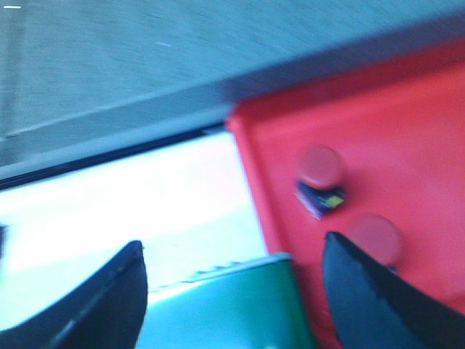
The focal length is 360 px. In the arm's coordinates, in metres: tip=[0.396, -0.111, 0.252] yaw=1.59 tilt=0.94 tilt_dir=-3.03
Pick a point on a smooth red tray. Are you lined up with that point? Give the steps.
Smooth red tray: at (407, 131)
Where the gripper would land if lowered straight down: (268, 336)
Offset right in the picture ≈ 0.154 m
Offset up in the picture ≈ 0.194 m
Picture right, in the arm's axes = (cos(yaw), sin(yaw)) = (cos(1.59), sin(1.59)) = (-0.019, 1.000)
Picture up, in the arm's axes = (-sin(yaw), cos(yaw)) = (-1.000, -0.019)
Move = offset right × picture right + offset up × picture up = 0.154 × (-0.019, 1.000) + 0.194 × (-1.000, -0.019) = (-0.197, 0.150) m
Target = tip + move = (0.396, -0.111) + (-0.197, 0.150) = (0.199, 0.039) m
Distance to move = √((-0.197)² + 0.150²) = 0.248 m
Lined up (within 0.02 m)? 0.248 ≥ 0.02, so no
